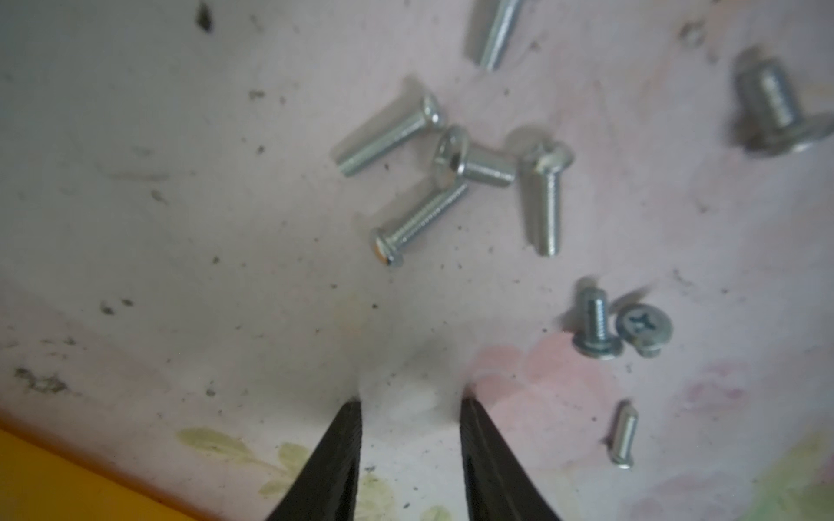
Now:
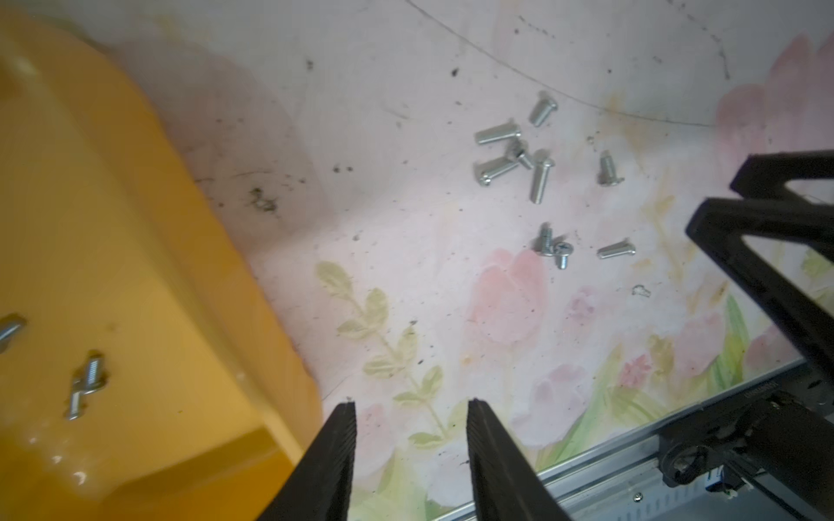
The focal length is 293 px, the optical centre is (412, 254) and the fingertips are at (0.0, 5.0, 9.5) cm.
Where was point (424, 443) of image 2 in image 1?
out of view
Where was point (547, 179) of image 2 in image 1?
[564, 195]
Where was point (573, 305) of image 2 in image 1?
[690, 395]
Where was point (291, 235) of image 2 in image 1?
[114, 410]
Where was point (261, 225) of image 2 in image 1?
[65, 408]
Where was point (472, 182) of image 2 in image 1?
[372, 257]
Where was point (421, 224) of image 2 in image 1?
[308, 348]
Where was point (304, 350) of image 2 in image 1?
[233, 516]
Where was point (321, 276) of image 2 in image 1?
[194, 444]
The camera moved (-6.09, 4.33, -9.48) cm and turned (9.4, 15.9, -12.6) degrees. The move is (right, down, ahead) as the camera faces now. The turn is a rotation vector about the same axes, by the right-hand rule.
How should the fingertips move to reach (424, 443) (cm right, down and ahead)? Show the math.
In image 1: out of view, so can't triangulate
Depth ≈ 21.4 cm
Right of the camera ≈ 0.9 cm
Down from the camera ≈ 12.9 cm
From the fingertips = (right, down, depth) - fingertips = (0.9, 12.9, 21.4) - (0.0, 5.0, 9.5) = (0.9, 7.9, 11.9) cm
Between the fingers? no
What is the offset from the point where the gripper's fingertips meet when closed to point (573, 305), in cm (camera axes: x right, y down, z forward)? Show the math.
In image 1: (690, 395)
Lens distortion: small
Corrected for the turn = (690, 395) rotated by (-9.4, -15.9, 12.6) degrees = (548, 472)
Parallax in y = 472 - 305 = 167 px
Pixels from centre = 472 - 254 = 218 px
Depth = (focal length · move down - pixels from centre · move ahead) / parallax = (293 · 4.33 - 218 · (-9.48)) / 167 = (1268.69 - (-2066.64)) / 167 = 3335.33 / 167 = 20.0 cm
Right of the camera ≈ 11.0 cm
Down from the camera ≈ 3.3 cm
From the fingertips = (right, down, depth) - fingertips = (11.0, 3.3, 20.0) - (0.0, 5.0, 9.5) = (11.0, -1.7, 10.5) cm
Between the fingers? no
